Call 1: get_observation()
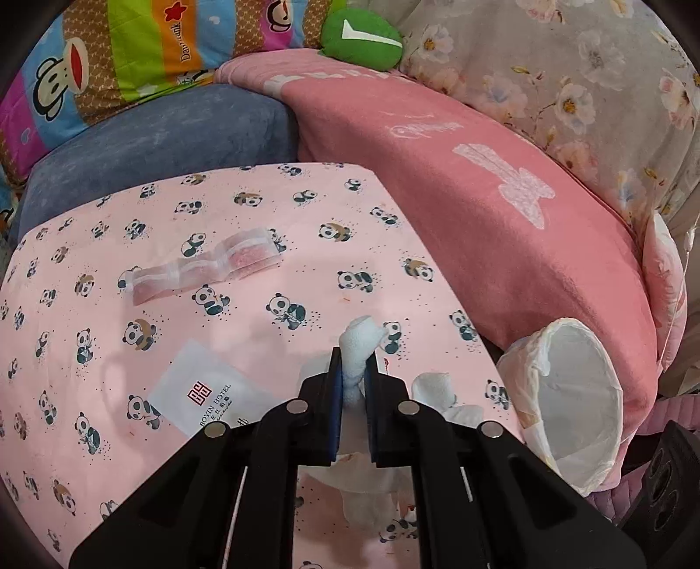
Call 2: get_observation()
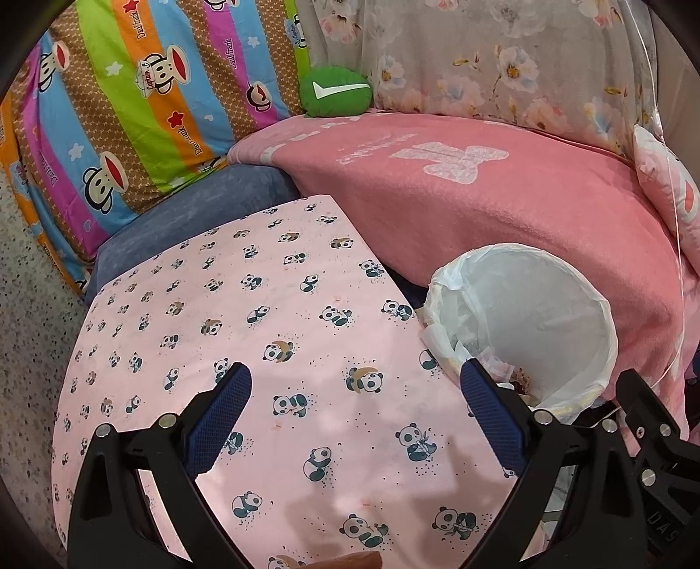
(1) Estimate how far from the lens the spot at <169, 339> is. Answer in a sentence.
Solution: I'd say 31.2 centimeters.
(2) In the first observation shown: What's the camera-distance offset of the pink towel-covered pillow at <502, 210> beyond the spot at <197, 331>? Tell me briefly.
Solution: Roughly 16.4 centimeters.
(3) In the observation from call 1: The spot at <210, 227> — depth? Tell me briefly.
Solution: 25.7 centimeters or so.
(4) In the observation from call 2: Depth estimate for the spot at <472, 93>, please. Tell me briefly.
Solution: 76.5 centimeters or so.
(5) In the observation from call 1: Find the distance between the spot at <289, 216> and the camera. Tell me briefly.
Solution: Around 29.4 centimeters.
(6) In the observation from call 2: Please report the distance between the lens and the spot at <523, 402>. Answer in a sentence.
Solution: I'd estimate 7.4 centimeters.
